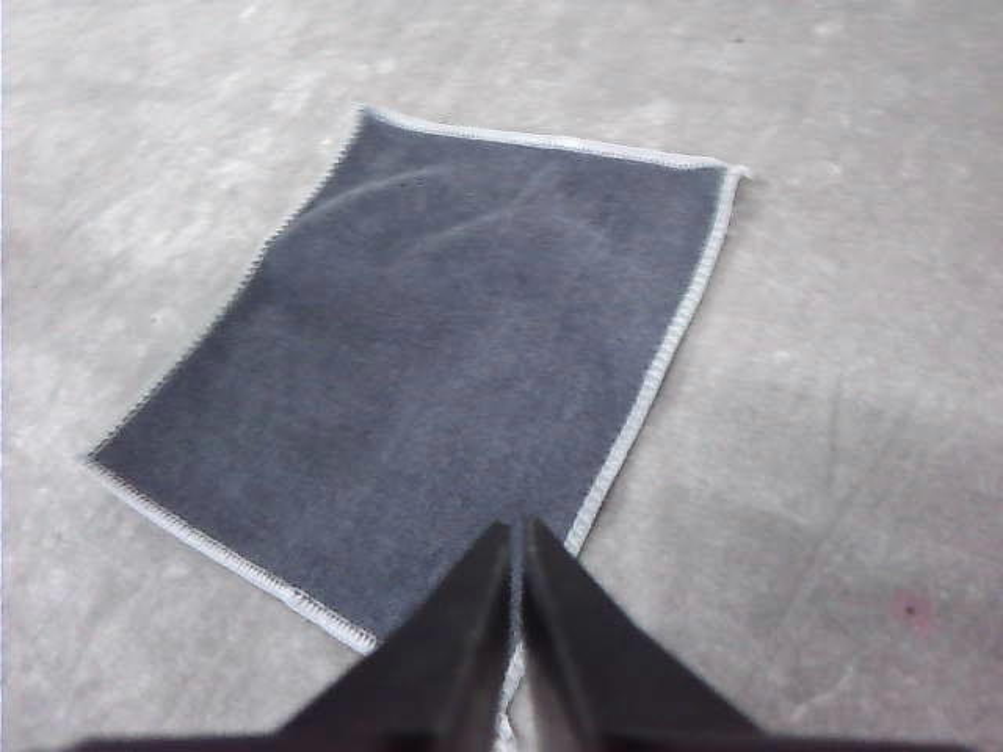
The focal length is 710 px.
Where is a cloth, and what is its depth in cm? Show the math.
Location: (425, 343)
Edge pixels: (275, 596), (566, 138)
Span in pixels = √((566 - 275)² + (596 - 138)²) = 543 px
Physical span ≈ 25.0 cm
Distance from the camera = focal length × physical span / span in pixels = 710 × 25.0 / 543 = 32.7 cm
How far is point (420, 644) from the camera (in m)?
0.082
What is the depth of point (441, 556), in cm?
26.0
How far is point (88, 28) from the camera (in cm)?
63.3
